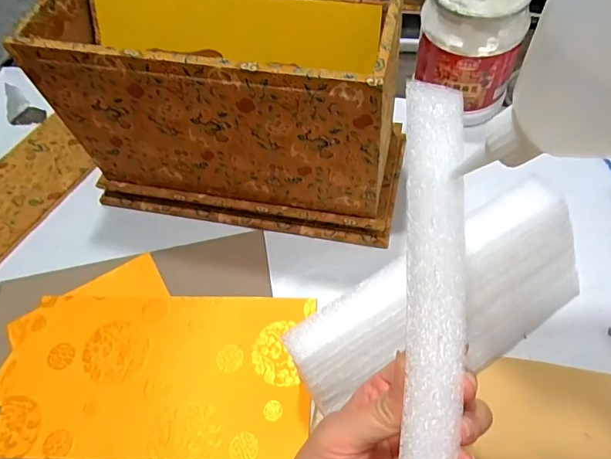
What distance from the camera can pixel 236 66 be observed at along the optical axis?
329mm

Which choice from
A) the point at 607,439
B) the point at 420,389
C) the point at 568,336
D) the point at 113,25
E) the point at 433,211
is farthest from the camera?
the point at 113,25

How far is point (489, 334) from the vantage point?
374 mm

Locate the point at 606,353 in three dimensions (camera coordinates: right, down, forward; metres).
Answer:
(0.268, 0.110, 0.376)

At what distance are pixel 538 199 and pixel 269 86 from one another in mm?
242

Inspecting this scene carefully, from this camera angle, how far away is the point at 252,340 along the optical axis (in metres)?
0.435

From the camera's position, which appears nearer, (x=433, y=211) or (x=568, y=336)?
(x=433, y=211)

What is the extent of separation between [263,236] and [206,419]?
18.8 cm

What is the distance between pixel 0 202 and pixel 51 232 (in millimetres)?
74

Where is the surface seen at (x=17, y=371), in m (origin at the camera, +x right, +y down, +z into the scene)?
(-0.267, 0.133, 0.436)

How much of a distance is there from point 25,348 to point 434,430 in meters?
0.417

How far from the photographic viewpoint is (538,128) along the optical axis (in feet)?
0.545

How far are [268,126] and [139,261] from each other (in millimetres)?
218

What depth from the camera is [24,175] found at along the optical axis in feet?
1.837

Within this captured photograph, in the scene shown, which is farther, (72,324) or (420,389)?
(72,324)

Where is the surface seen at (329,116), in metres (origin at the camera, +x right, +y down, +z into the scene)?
(0.019, -0.085, 0.342)

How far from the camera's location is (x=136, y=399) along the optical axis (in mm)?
413

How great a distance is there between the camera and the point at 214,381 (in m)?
0.417

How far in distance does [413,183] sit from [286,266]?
0.889ft

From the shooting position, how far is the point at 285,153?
1.286ft

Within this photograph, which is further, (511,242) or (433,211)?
(511,242)

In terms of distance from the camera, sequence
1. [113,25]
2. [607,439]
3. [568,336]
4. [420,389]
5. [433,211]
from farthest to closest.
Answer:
[113,25]
[568,336]
[607,439]
[433,211]
[420,389]

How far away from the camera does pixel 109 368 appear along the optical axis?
429mm
